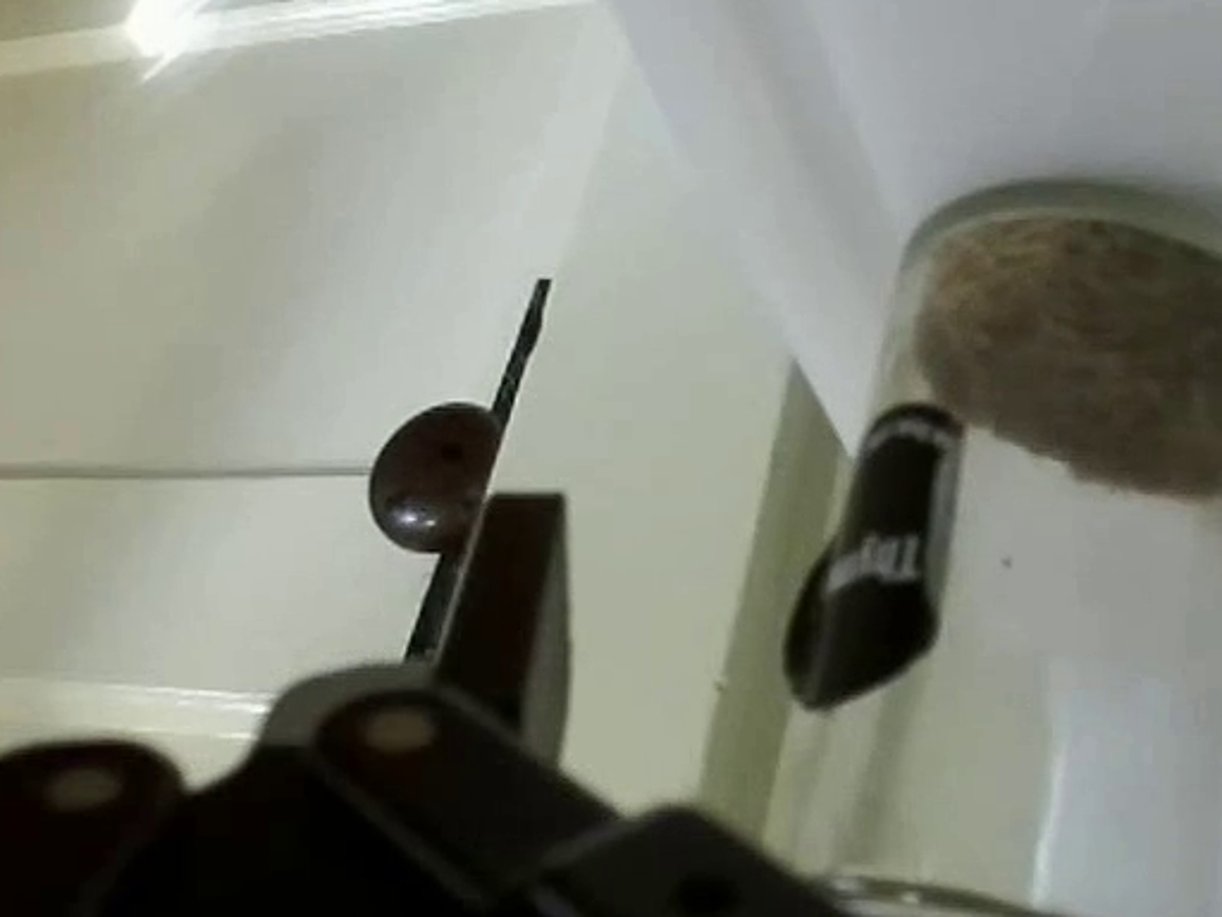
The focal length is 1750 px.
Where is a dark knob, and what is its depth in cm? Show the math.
Position in the image: (430, 474)
Edge pixels: (405, 548), (453, 405)
Size in pixels = sqrt((453 - 405)**2 + (548 - 405)**2) = 151 px
Real size ~ 5.4 cm
Distance from the camera = focal length * real size / size in pixels = 1750 * 5.4 / 151 = 62.6 cm
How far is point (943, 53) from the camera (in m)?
0.175
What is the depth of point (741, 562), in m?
0.473
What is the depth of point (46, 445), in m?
0.816
